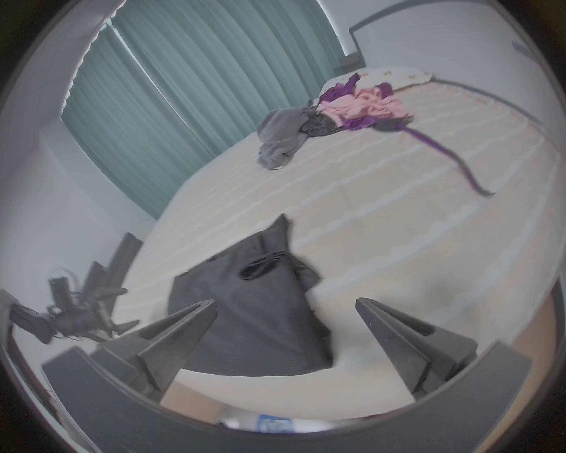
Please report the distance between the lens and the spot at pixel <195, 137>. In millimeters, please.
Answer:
Around 1371mm.
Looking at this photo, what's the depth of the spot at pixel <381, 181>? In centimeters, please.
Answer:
Around 20.7cm.
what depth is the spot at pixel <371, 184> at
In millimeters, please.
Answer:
Around 214mm.
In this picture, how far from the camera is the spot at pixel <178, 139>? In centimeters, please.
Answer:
Around 134.5cm.
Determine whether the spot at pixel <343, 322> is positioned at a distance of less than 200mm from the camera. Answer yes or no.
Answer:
Yes.
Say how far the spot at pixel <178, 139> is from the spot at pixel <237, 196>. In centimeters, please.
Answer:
Around 163.5cm.
